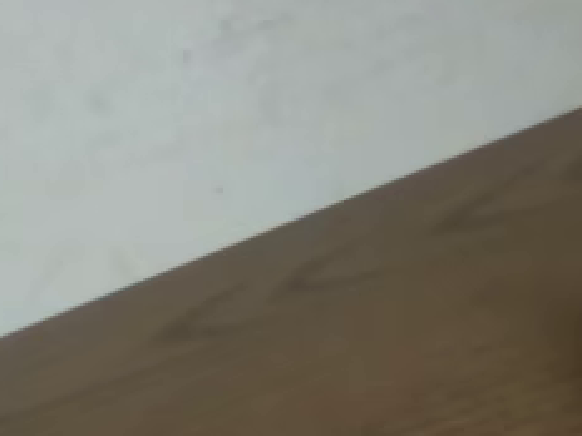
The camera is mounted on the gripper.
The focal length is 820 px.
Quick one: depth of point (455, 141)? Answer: 0.643m, roughly.
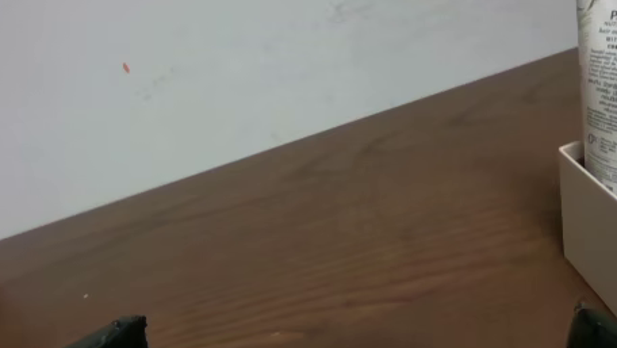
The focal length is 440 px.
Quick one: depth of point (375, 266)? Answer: 0.361m, roughly.
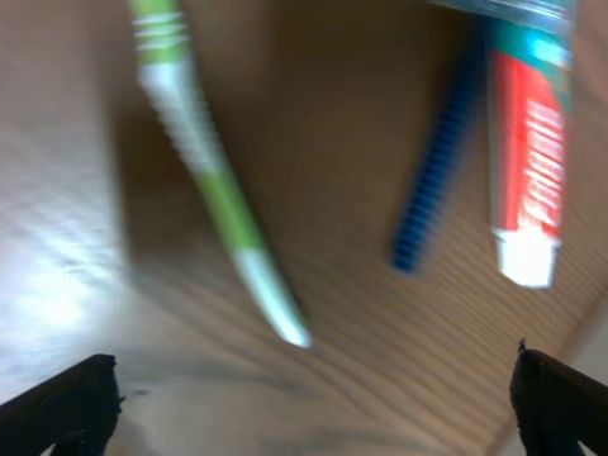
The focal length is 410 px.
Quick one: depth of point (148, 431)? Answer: 0.173m, roughly.
